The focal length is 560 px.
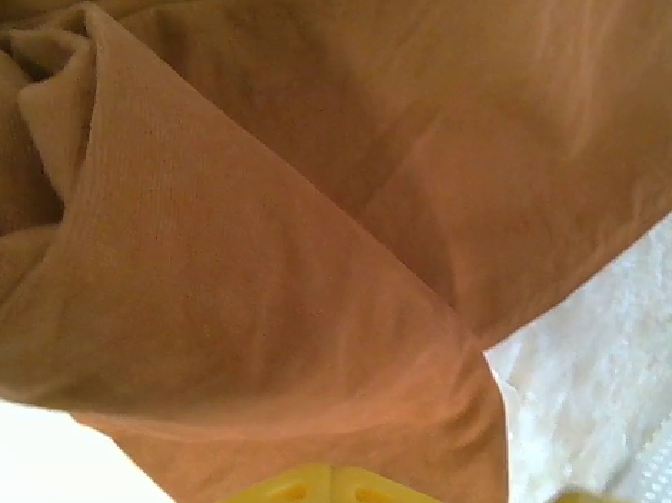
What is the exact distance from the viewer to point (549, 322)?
0.36 m

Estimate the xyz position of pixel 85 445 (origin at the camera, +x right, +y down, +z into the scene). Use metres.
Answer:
(-0.088, 0.068, 0.190)

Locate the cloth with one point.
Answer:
(308,225)

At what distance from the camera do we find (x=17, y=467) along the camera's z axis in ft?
0.58

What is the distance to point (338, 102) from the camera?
206 millimetres

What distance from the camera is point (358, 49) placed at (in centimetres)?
20.3

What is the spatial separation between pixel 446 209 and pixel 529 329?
0.14 meters

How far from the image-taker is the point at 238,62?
18.0 cm

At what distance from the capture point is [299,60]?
0.19 m

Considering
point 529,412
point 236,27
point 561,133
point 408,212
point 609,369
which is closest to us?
point 236,27

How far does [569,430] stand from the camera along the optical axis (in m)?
0.42

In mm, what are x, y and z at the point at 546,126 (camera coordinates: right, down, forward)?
(104, -61, 282)

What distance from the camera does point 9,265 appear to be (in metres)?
0.09

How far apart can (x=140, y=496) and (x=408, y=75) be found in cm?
19.2

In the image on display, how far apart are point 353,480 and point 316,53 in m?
0.15

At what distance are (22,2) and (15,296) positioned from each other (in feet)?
0.28

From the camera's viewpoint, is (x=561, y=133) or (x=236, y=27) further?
(x=561, y=133)

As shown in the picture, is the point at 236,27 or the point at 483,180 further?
the point at 483,180
